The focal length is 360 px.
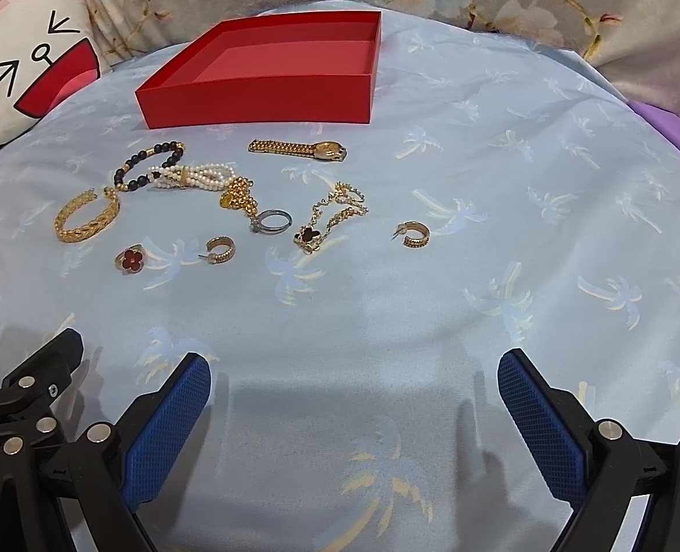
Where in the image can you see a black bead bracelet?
(144, 166)

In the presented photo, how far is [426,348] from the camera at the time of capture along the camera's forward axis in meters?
0.15

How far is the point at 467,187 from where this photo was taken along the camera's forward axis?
231mm

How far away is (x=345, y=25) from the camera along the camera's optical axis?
16.19 inches

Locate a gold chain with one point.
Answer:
(332, 215)

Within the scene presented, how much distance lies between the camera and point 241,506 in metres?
0.11

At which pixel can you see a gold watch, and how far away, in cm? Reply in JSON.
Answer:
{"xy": [298, 150], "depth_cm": 26.5}

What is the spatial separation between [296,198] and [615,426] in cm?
20.8

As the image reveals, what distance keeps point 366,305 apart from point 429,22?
0.50 m

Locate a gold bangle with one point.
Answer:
(83, 217)

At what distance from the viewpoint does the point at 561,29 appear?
403 mm

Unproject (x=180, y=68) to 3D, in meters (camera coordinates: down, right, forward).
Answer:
(-0.251, -0.200, 0.356)

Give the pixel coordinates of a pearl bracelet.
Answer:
(194, 176)

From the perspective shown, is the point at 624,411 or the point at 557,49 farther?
the point at 557,49

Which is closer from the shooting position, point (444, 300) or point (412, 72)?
point (444, 300)

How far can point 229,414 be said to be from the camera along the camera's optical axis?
0.13 metres

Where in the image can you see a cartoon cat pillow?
(11, 71)

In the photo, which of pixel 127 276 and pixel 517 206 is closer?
pixel 127 276

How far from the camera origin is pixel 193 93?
0.28 meters

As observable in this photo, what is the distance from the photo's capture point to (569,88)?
14.80 inches

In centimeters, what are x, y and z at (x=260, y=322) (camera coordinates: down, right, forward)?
(2.2, -3.7, 16.3)

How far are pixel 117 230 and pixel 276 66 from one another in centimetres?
30.2
